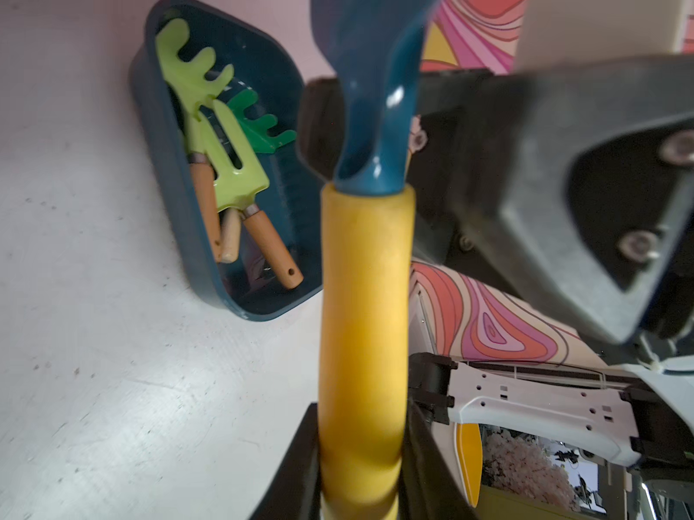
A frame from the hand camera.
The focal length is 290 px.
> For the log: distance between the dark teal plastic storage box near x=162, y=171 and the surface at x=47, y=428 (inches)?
7.0 inches
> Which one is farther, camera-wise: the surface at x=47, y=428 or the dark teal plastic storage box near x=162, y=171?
the dark teal plastic storage box near x=162, y=171
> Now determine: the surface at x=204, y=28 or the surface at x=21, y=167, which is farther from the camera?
the surface at x=204, y=28
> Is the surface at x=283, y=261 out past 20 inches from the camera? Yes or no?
no
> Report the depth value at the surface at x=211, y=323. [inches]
11.1 inches
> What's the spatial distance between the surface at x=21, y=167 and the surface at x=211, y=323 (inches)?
6.4 inches
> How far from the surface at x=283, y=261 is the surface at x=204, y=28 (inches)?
7.7 inches
